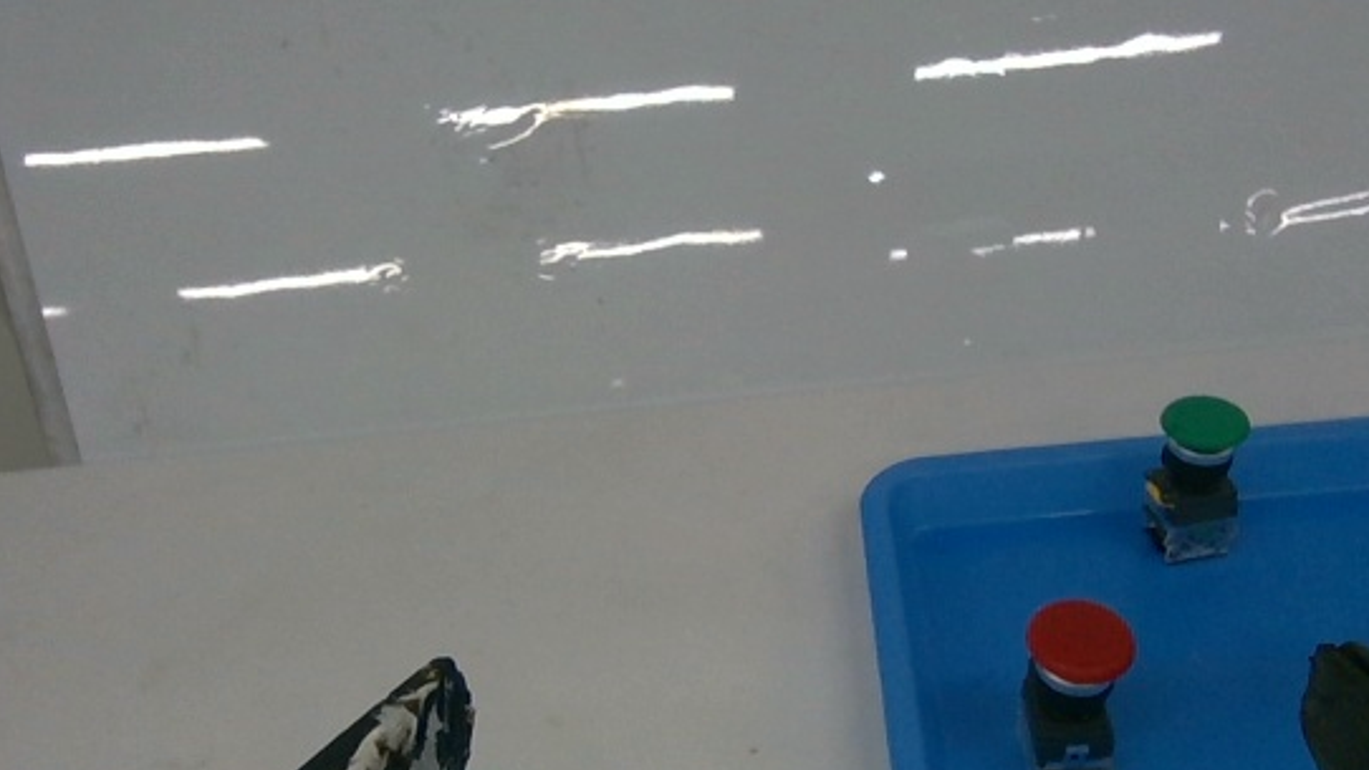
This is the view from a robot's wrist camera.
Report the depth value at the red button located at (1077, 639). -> 36 cm.
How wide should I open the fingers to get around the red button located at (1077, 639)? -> 4 cm.
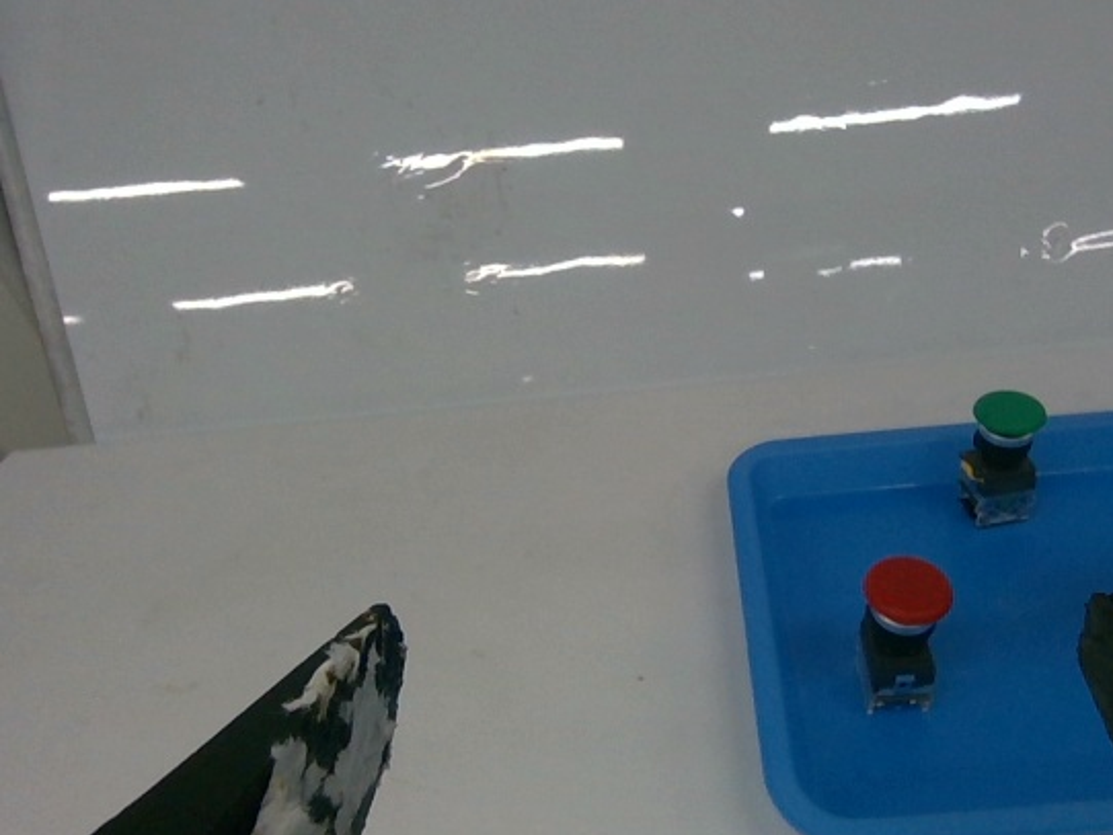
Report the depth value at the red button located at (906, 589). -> 36 cm.
